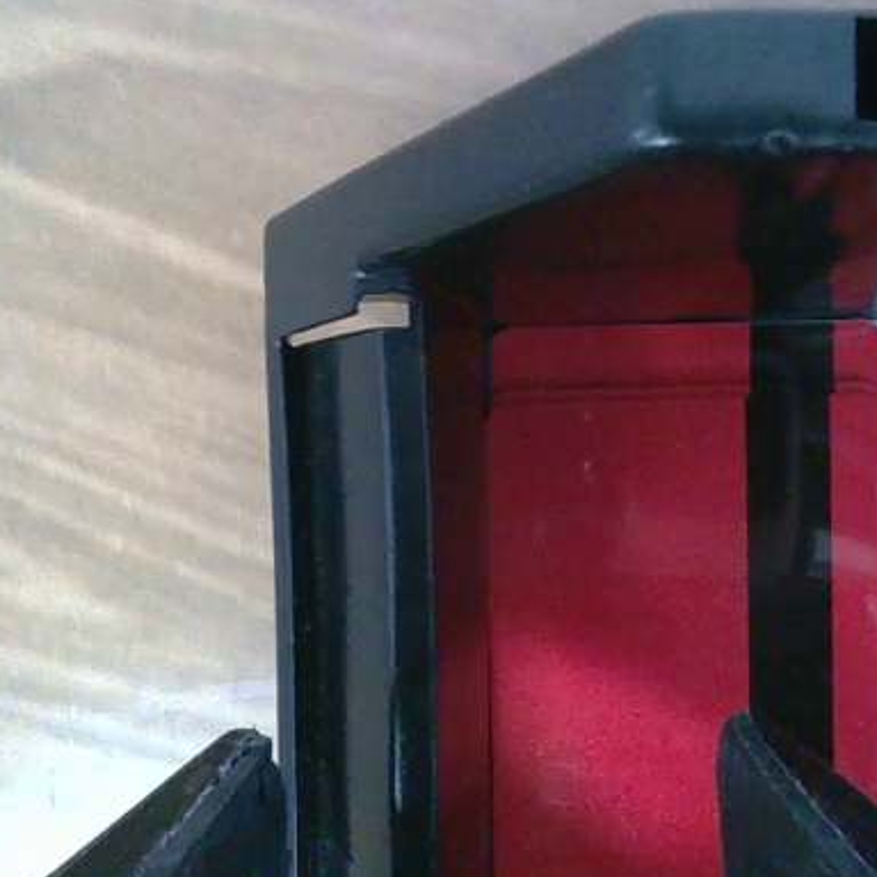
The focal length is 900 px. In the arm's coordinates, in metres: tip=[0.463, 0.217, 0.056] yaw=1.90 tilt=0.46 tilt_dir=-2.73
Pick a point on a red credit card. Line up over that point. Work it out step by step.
Red credit card: at (620, 649)
Spot straight below the gripper: (507, 728)
Error right in the picture ≈ 0.015 m
Error up in the picture ≈ 0.010 m
Picture right, in the arm's axes = (cos(yaw), sin(yaw)) = (cos(1.90), sin(1.90)) = (-0.323, 0.946)
Picture up, in the arm's axes = (-sin(yaw), cos(yaw)) = (-0.946, -0.323)
Move = error right × picture right + error up × picture up = 0.015 × (-0.323, 0.946) + 0.010 × (-0.946, -0.323) = (-0.014, 0.011) m
Goal = tip + move = (0.463, 0.217) + (-0.014, 0.011) = (0.449, 0.228) m
Distance to move = √((-0.014)² + 0.011²) = 0.018 m
Lined up to begin with (within 0.02 m)? 0.018 < 0.02, so yes
